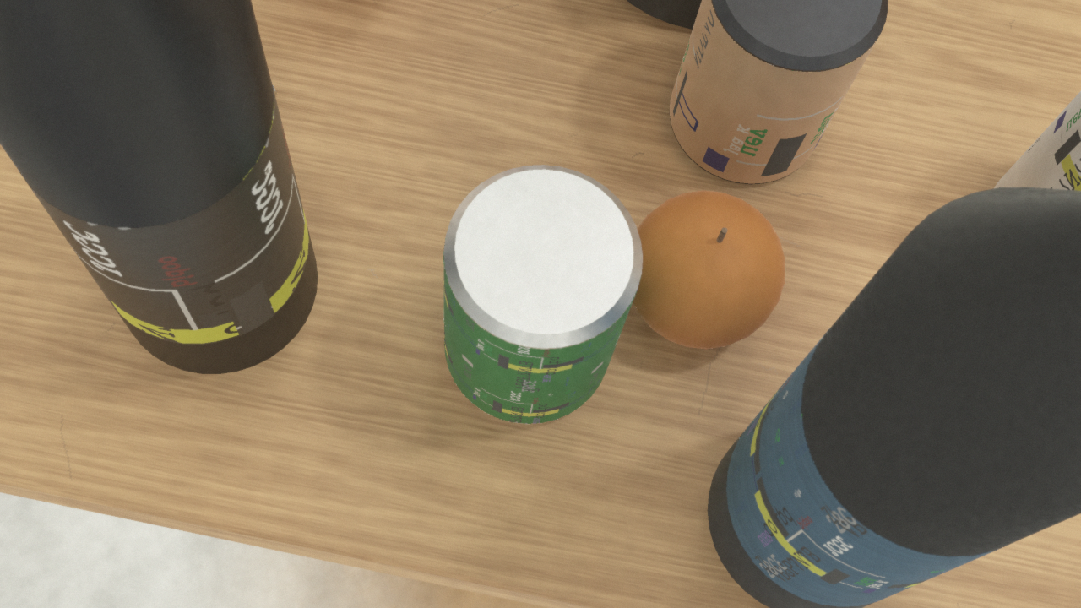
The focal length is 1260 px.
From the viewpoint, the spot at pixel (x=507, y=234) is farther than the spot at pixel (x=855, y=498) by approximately 86 millimetres.
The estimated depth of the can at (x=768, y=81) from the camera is 515 millimetres.
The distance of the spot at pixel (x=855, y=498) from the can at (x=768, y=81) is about 202 millimetres.
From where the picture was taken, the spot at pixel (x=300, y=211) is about 502 millimetres away.
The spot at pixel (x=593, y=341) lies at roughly 461 millimetres from the camera.
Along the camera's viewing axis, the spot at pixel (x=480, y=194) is 469 millimetres out.
